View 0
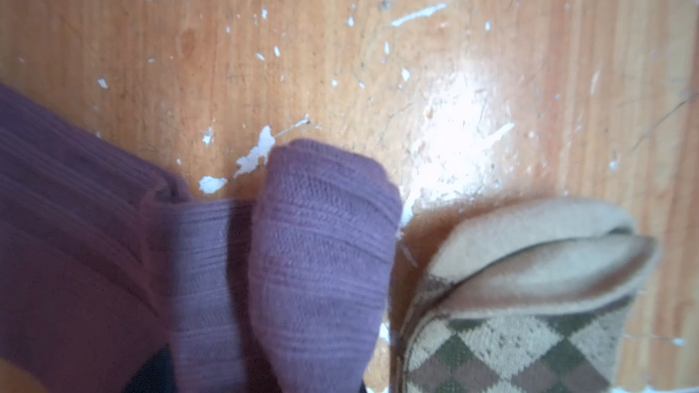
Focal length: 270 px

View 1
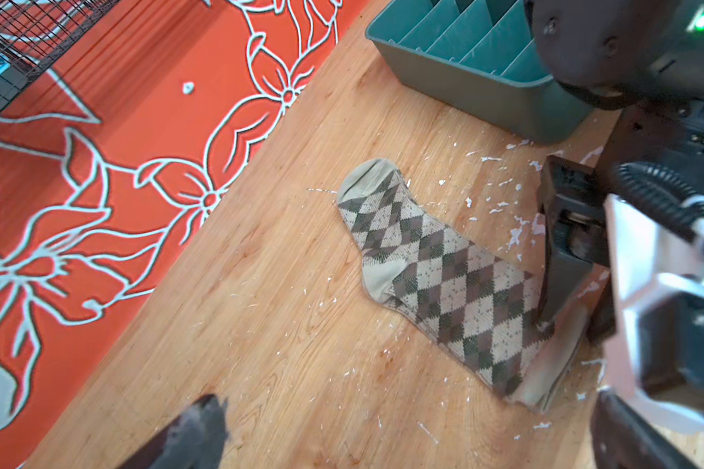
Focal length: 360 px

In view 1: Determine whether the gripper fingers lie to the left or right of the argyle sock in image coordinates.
left
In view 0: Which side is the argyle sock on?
right
